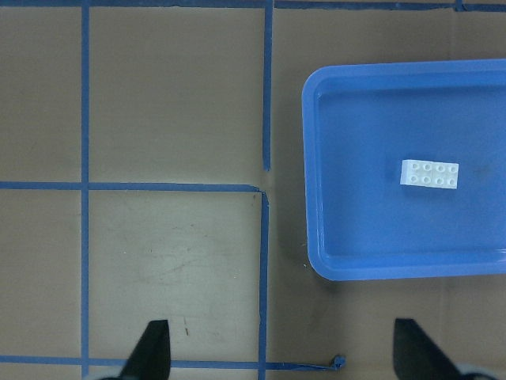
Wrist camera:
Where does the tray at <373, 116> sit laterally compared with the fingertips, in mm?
right 140 mm
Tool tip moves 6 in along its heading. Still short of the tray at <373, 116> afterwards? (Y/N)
Y
